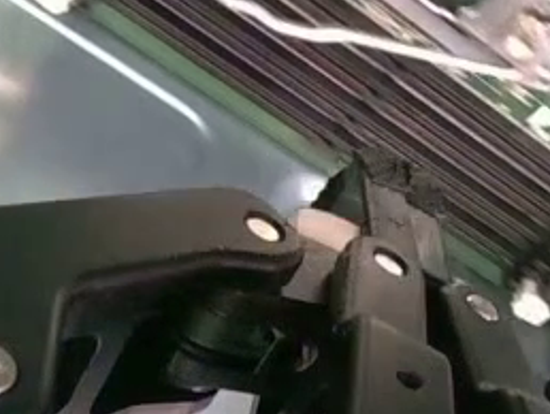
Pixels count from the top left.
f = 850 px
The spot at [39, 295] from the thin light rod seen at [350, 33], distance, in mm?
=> Roughly 139 mm
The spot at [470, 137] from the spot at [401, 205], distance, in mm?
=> Roughly 80 mm
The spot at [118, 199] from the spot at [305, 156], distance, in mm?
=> Roughly 134 mm
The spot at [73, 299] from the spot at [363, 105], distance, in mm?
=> Roughly 143 mm
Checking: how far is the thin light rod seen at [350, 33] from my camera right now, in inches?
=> Roughly 8.0 in
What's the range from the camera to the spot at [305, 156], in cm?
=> Roughly 23.2 cm
